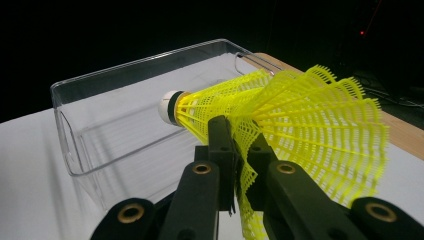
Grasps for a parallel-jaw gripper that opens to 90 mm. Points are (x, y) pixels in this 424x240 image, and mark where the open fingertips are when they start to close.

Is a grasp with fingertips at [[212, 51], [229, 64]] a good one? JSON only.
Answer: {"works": false, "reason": "off_balance"}

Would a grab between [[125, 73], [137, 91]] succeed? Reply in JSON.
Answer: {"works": true}

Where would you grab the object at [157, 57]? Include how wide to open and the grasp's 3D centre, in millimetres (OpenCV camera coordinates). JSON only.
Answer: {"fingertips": [[46, 131], [87, 121]], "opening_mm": 41, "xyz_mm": [-162, 7, 244]}

